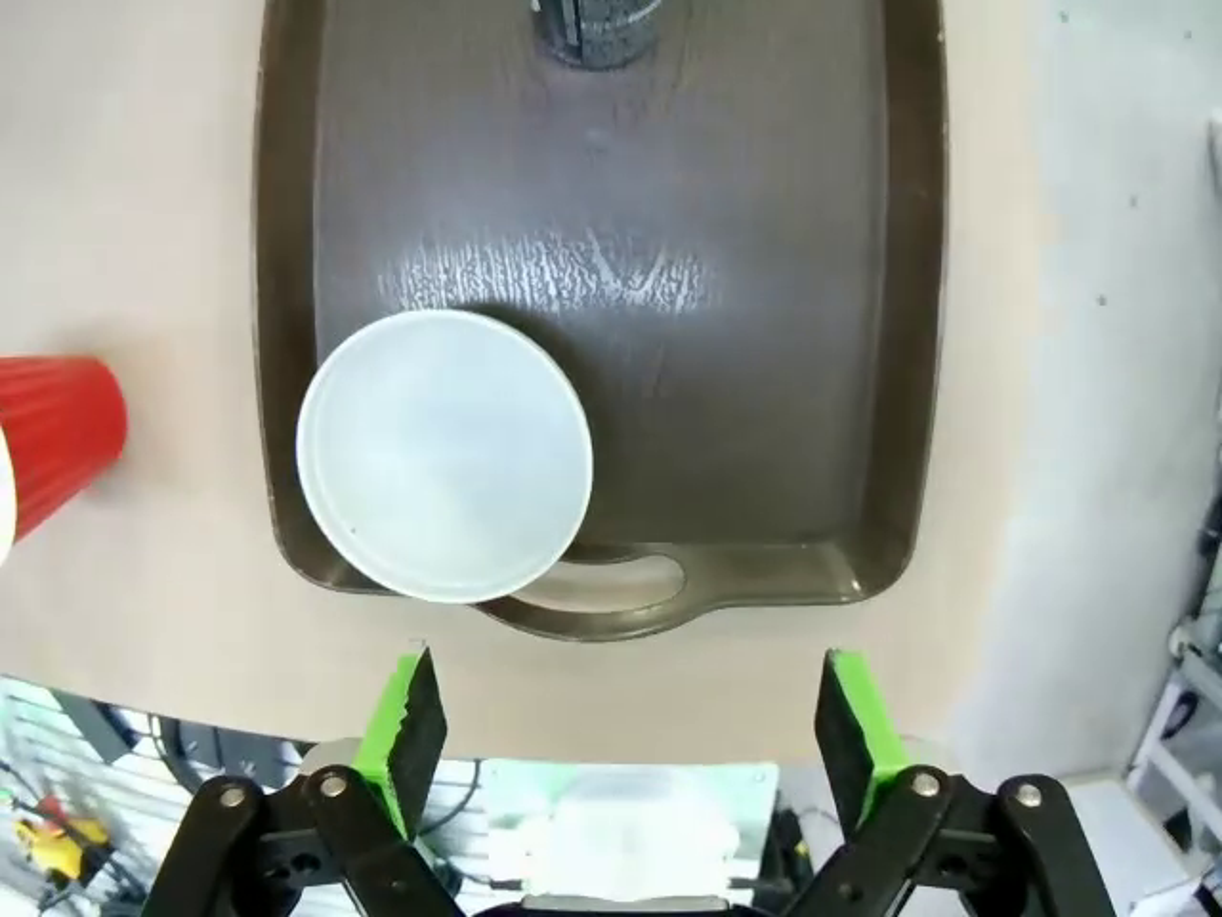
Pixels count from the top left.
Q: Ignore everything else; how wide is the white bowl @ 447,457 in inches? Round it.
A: 5
